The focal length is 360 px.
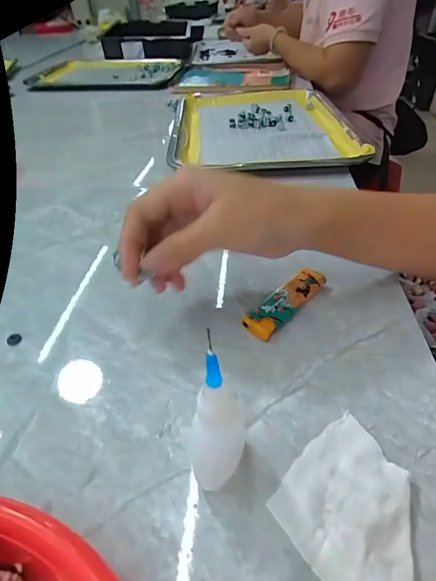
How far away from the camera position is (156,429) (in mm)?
201

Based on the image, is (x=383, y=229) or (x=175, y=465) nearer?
(x=175, y=465)

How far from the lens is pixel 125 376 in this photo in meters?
0.228

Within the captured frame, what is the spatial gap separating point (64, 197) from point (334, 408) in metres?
0.370

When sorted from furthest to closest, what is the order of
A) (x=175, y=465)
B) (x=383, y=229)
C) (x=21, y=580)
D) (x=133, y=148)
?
1. (x=133, y=148)
2. (x=383, y=229)
3. (x=175, y=465)
4. (x=21, y=580)

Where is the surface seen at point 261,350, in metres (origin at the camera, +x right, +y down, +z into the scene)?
(0.029, 0.040, 0.241)

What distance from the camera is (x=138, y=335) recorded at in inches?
10.01

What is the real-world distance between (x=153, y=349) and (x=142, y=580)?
12.5 cm

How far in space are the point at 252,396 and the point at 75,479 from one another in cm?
10.4

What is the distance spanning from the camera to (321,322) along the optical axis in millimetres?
258

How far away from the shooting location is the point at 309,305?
10.66 inches

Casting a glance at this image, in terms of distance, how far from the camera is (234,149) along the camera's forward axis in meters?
0.531

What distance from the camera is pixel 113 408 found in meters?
0.212

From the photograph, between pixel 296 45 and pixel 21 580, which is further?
pixel 296 45

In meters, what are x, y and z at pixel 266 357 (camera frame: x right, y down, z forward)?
(0.032, 0.044, 0.236)

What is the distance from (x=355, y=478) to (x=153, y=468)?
101 millimetres

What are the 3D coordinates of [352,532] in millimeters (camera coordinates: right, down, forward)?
(58, 105, 156)

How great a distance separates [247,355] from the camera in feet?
0.782

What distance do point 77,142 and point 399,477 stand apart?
23.00 inches

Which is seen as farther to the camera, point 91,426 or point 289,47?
point 289,47

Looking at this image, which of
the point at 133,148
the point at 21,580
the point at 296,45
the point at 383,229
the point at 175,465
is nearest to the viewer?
the point at 21,580

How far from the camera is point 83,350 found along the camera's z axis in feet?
0.806

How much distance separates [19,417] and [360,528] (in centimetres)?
18.8
